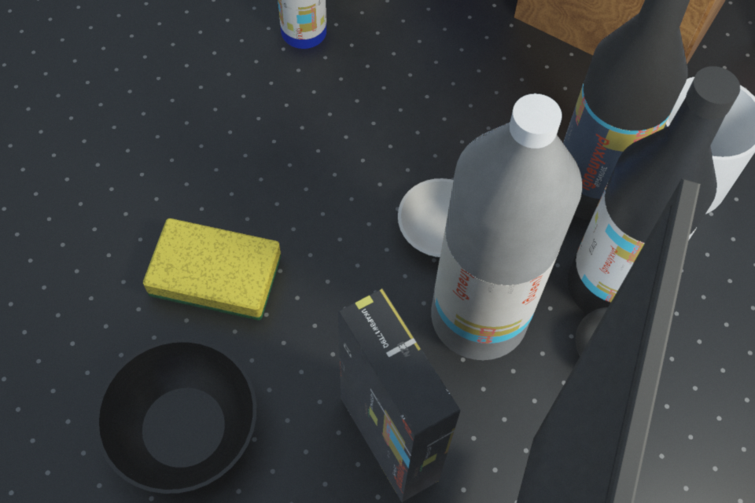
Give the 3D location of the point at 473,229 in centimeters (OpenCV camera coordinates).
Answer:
(6.6, -1.5, 67.1)

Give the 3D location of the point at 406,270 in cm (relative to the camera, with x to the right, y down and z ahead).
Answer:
(2.7, 1.8, 89.8)

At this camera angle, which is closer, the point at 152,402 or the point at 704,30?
the point at 152,402

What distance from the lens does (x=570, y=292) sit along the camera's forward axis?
0.89 meters

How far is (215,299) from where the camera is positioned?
0.85m

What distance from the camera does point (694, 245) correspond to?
916mm

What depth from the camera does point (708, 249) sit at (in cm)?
91.5

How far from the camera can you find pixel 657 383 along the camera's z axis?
367 millimetres

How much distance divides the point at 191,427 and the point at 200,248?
0.523 feet

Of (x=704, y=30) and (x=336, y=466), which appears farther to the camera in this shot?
(x=704, y=30)

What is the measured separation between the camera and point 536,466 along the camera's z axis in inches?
25.55

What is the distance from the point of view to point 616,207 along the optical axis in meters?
0.74

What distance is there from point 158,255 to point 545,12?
46.6cm

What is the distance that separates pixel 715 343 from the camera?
0.87 metres

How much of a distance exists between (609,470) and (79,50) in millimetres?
806

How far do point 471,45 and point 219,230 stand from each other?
0.34 m

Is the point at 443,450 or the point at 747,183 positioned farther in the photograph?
the point at 747,183
